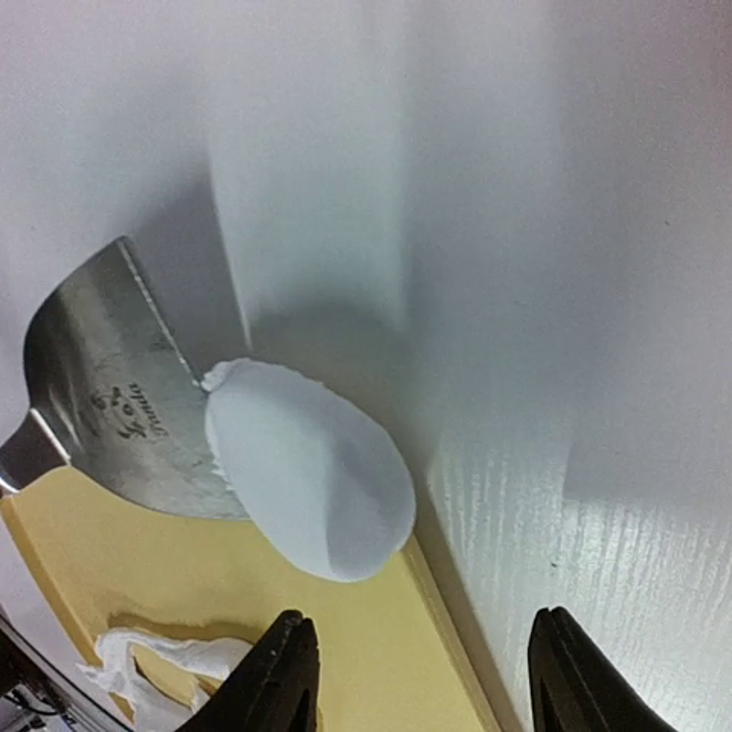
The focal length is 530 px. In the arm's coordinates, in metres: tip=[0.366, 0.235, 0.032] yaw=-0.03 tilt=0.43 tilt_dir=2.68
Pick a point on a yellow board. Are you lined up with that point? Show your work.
Yellow board: pixel (112, 563)
Going straight down, the gripper lands at: (492, 536)
Gap right in the picture ≈ -0.188 m
Gap up in the picture ≈ -0.079 m
Picture right, in the arm's axes = (cos(yaw), sin(yaw)) = (cos(-0.03), sin(-0.03)) = (1.000, -0.030)
Picture up, in the arm's axes = (-sin(yaw), cos(yaw)) = (0.030, 1.000)
Move = gap right × picture right + gap up × picture up = -0.188 × (1.000, -0.030) + (-0.079) × (0.030, 1.000) = (-0.190, -0.073) m
New position = tip + move = (0.366, 0.235) + (-0.190, -0.073) = (0.176, 0.162) m
Length of the move = √((-0.190)² + (-0.073)²) = 0.204 m
Lined up (within 0.02 m)? 0.204 ≥ 0.02, so no
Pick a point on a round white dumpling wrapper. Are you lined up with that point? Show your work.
Round white dumpling wrapper: pixel (319, 476)
Going straight down, the gripper lands at: (492, 536)
Gap right in the picture ≈ -0.029 m
Gap up in the picture ≈ 0.025 m
Picture right, in the arm's axes = (cos(yaw), sin(yaw)) = (cos(-0.03), sin(-0.03)) = (1.000, -0.030)
Picture up, in the arm's axes = (-sin(yaw), cos(yaw)) = (0.030, 1.000)
Move = gap right × picture right + gap up × picture up = -0.029 × (1.000, -0.030) + 0.025 × (0.030, 1.000) = (-0.028, 0.026) m
New position = tip + move = (0.366, 0.235) + (-0.028, 0.026) = (0.338, 0.261) m
Length of the move = √((-0.028)² + 0.026²) = 0.038 m
Lined up (within 0.02 m)? 0.038 ≥ 0.02, so no
